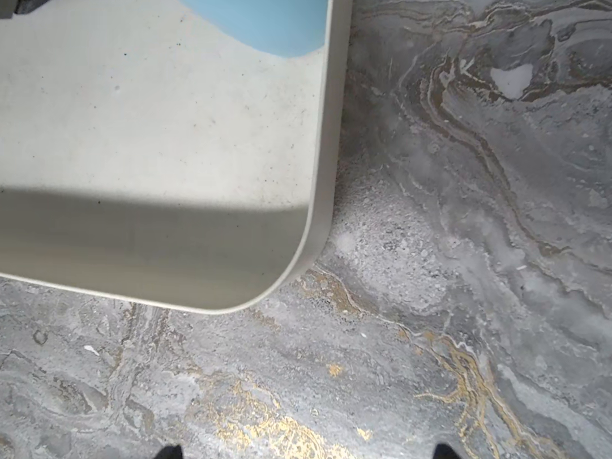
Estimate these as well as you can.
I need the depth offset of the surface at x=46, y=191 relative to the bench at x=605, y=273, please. around 4.2 inches
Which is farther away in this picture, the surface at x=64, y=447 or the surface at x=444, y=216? the surface at x=64, y=447
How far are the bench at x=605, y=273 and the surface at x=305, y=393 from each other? around 7.0 inches
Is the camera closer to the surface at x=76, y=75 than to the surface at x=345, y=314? nope
